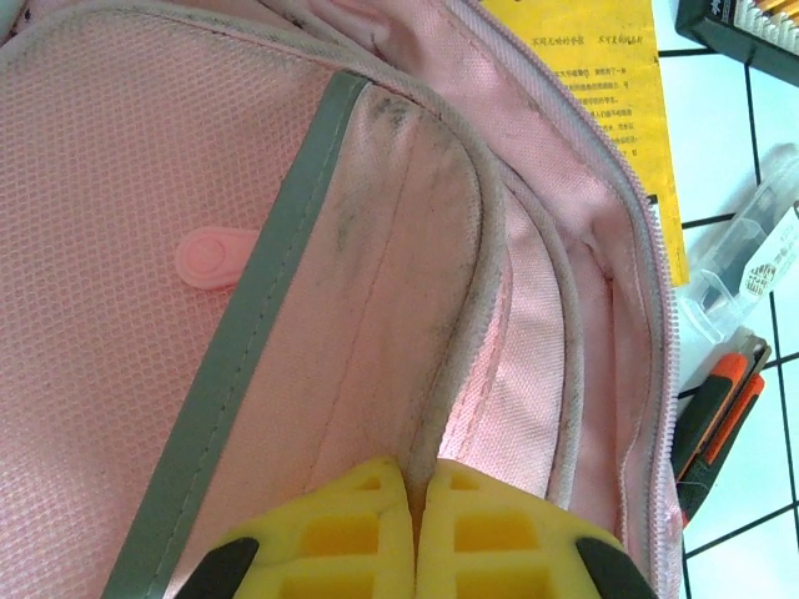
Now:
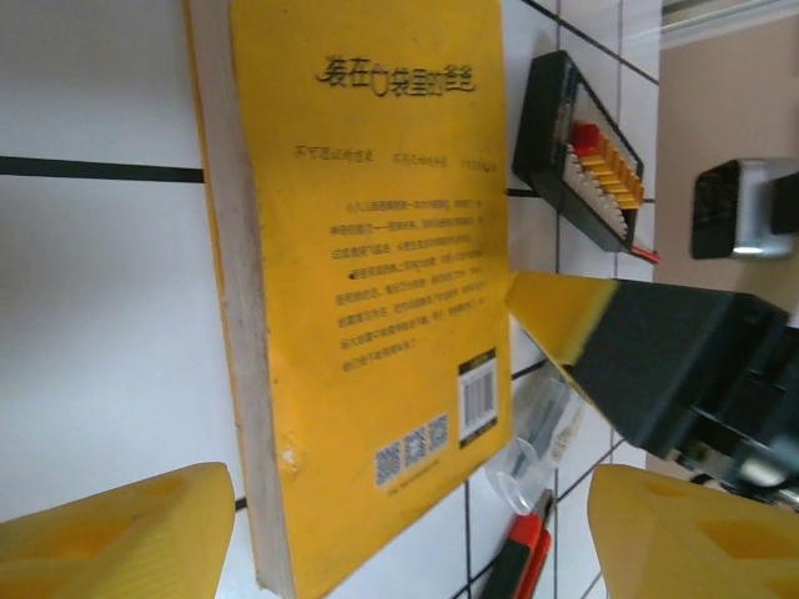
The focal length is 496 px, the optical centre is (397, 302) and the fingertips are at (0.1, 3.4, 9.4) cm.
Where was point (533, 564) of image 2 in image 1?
[741, 400]
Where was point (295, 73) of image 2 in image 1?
out of view
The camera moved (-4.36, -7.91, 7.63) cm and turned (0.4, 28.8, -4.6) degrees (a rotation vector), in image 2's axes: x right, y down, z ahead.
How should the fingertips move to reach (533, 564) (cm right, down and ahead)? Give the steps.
Same point in image 1: (741, 400)
Lens distortion: small
Without the rotation = (741, 400) rotated by (-0.4, -28.8, 4.6) degrees = (442, 400)
Shift in y = 400 − 564 = -164 px
Pixels from centre = 400 − 302 = 98 px
Depth = (focal length × move down − pixels from centre × move ahead) / shift = (496 × (-7.91) − 98 × 7.63) / (-164) = (-3923.36 − 747.74) / (-164) = -4671.1 / (-164) = 28.5 cm
Right of the camera ≈ 7.9 cm
Down from the camera ≈ 15.3 cm
Offset = (right, down, depth) − fingertips = (7.9, 15.3, 28.5) − (0.1, 3.4, 9.4) = (7.8, 11.9, 19.1) cm
If I closed now, would that point be between the fingertips? no
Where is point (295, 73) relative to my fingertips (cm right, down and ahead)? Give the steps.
Same point in image 1: out of view, so can't triangulate
Estimated depth ≈ 13.6 cm
Right of the camera = (x − centre x) × depth / focal length = (295 − 397) × 13.6 / 496 = -2.8 cm
Down from the camera = (y − centre y) × depth / focal length = (73 − 302) × 13.6 / 496 = -6.3 cm
Offset = (right, down, depth) − fingertips = (-2.8, -6.3, 13.6) − (0.1, 3.4, 9.4) = (-2.9, -9.7, 4.2) cm
If I closed now, would that point be between the fingertips? no
